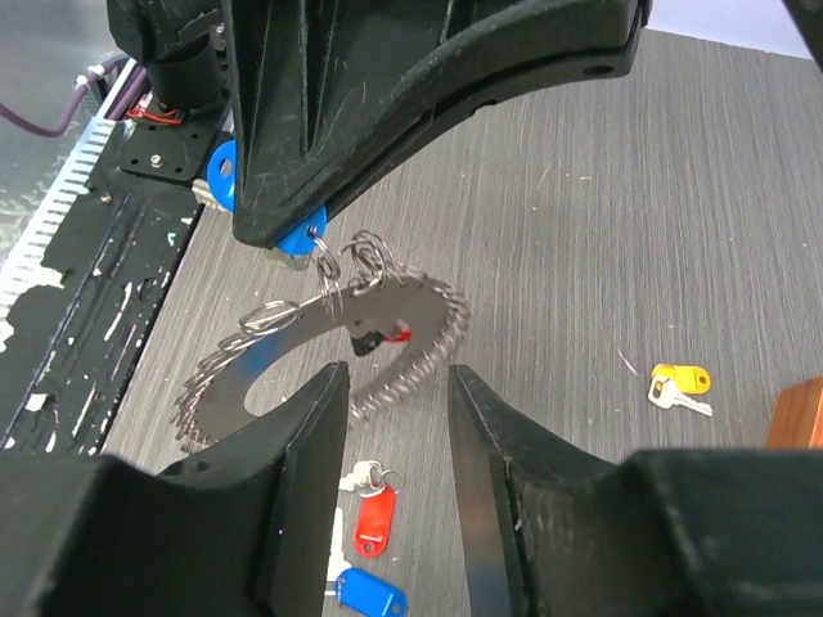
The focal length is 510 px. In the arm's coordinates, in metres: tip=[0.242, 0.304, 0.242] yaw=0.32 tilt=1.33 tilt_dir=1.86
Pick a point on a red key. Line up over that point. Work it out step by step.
Red key: at (373, 527)
Spot straight below the gripper: (360, 482)
Offset right in the picture: about 0.010 m
Offset up in the picture: about -0.029 m
Picture right, in the arm's axes = (cos(yaw), sin(yaw)) = (cos(0.32), sin(0.32)) = (0.949, 0.315)
Picture up, in the arm's axes = (-sin(yaw), cos(yaw)) = (-0.315, 0.949)
Move = offset right * picture right + offset up * picture up = 0.010 * (0.949, 0.315) + (-0.029) * (-0.315, 0.949) = (0.019, -0.024) m
Target = tip + move = (0.242, 0.304) + (0.019, -0.024) = (0.261, 0.280) m
Length of the move = sqrt(0.019^2 + (-0.024)^2) = 0.031 m
Lined up before moving (within 0.02 m)? 0.031 >= 0.02, so no
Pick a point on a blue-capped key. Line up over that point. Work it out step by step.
Blue-capped key: at (367, 594)
Spot straight below the gripper: (360, 482)
Offset right in the picture: about 0.007 m
Offset up in the picture: about -0.070 m
Picture right, in the arm's axes = (cos(yaw), sin(yaw)) = (cos(0.32), sin(0.32)) = (0.949, 0.315)
Picture up, in the arm's axes = (-sin(yaw), cos(yaw)) = (-0.315, 0.949)
Move = offset right * picture right + offset up * picture up = 0.007 * (0.949, 0.315) + (-0.070) * (-0.315, 0.949) = (0.029, -0.064) m
Target = tip + move = (0.242, 0.304) + (0.029, -0.064) = (0.271, 0.240) m
Length of the move = sqrt(0.029^2 + (-0.064)^2) = 0.070 m
Lined up before moving (within 0.02 m)? 0.070 >= 0.02, so no
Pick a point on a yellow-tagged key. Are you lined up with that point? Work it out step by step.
Yellow-tagged key: at (692, 379)
Spot straight below the gripper: (360, 482)
Offset right in the picture: about 0.264 m
Offset up in the picture: about 0.080 m
Picture right, in the arm's axes = (cos(yaw), sin(yaw)) = (cos(0.32), sin(0.32)) = (0.949, 0.315)
Picture up, in the arm's axes = (-sin(yaw), cos(yaw)) = (-0.315, 0.949)
Move = offset right * picture right + offset up * picture up = 0.264 * (0.949, 0.315) + 0.080 * (-0.315, 0.949) = (0.225, 0.159) m
Target = tip + move = (0.242, 0.304) + (0.225, 0.159) = (0.467, 0.463) m
Length of the move = sqrt(0.225^2 + 0.159^2) = 0.276 m
Lined up (within 0.02 m)? 0.276 >= 0.02, so no
